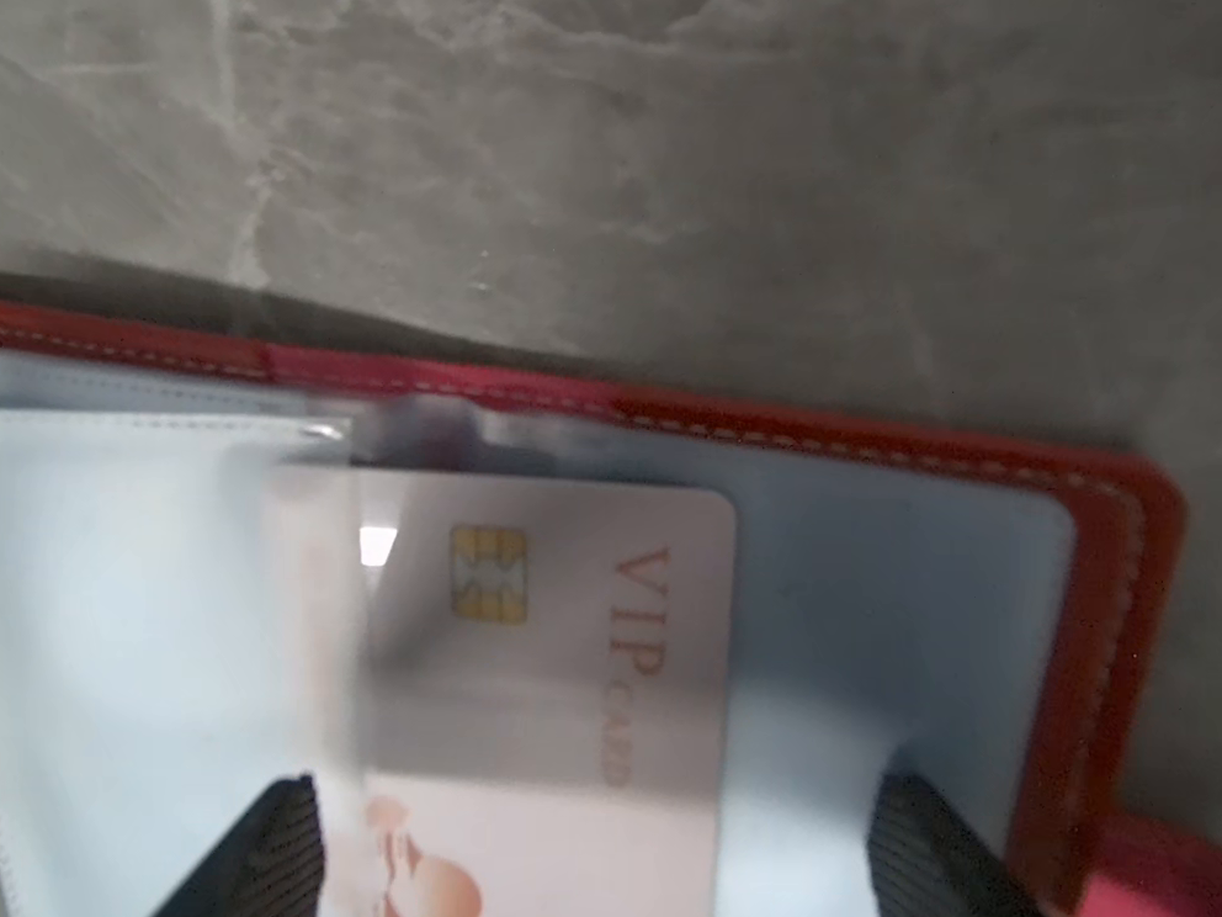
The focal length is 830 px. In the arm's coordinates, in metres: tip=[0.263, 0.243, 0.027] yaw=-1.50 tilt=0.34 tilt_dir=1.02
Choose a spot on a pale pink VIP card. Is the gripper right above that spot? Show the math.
Pale pink VIP card: at (540, 703)
Where the gripper would land: (594, 770)
Offset right in the image: about -0.006 m
Offset up in the image: about 0.007 m
Image right, in the arm's axes = (cos(yaw), sin(yaw)) = (cos(-1.50), sin(-1.50)) = (0.071, -0.997)
Image up, in the arm's axes = (-sin(yaw), cos(yaw)) = (0.997, 0.071)
Move = offset right * image right + offset up * image up = -0.006 * (0.071, -0.997) + 0.007 * (0.997, 0.071) = (0.007, 0.006) m
Target = tip + move = (0.263, 0.243) + (0.007, 0.006) = (0.270, 0.249) m
Distance to move = sqrt(0.007^2 + 0.006^2) = 0.009 m
Lined up (within 0.02 m)? 0.009 < 0.02, so yes
